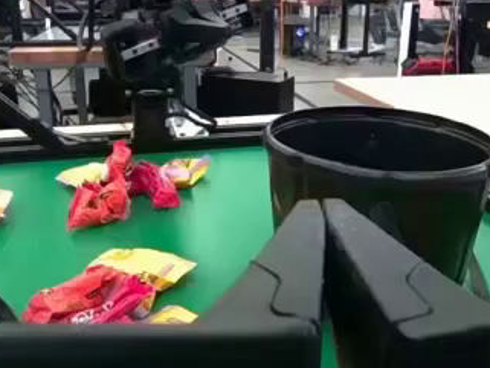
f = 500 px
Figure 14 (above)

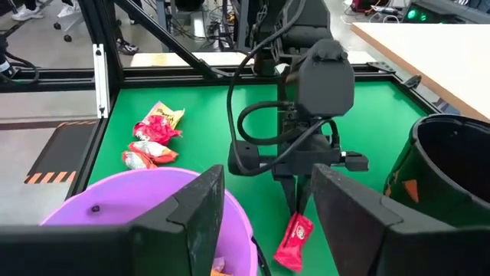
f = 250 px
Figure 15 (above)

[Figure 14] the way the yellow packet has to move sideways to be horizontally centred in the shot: right.
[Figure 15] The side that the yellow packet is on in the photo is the left.
